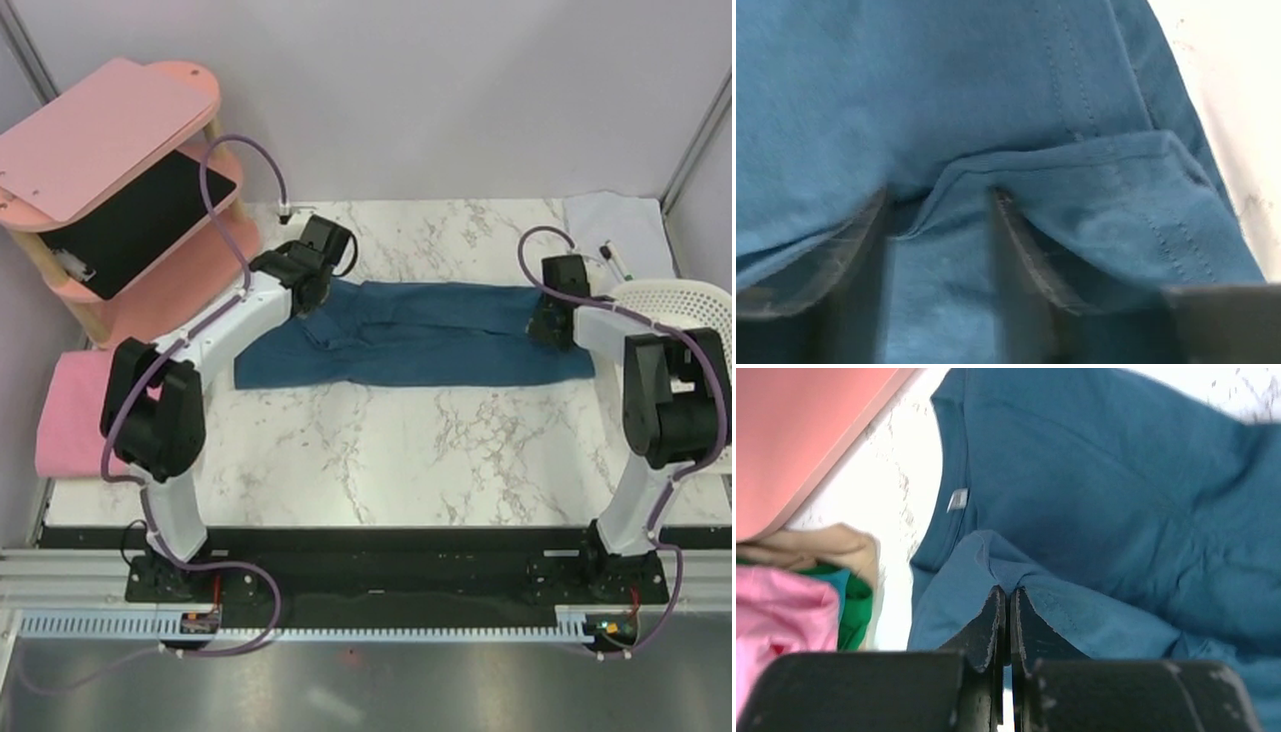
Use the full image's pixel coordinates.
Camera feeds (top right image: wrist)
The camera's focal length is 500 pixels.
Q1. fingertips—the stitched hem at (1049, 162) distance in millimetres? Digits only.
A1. 35

